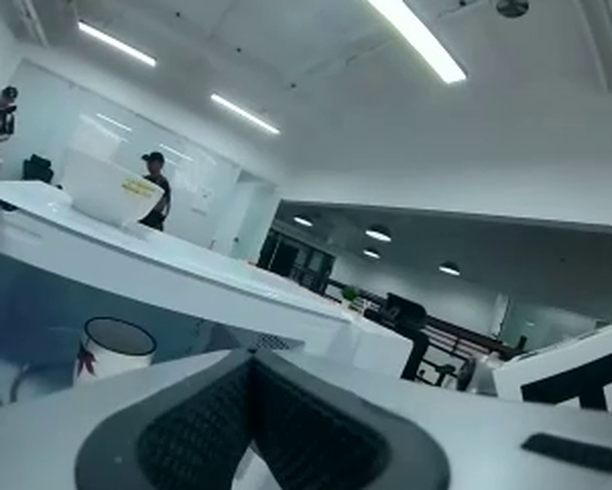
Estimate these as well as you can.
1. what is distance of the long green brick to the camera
no long green brick in view
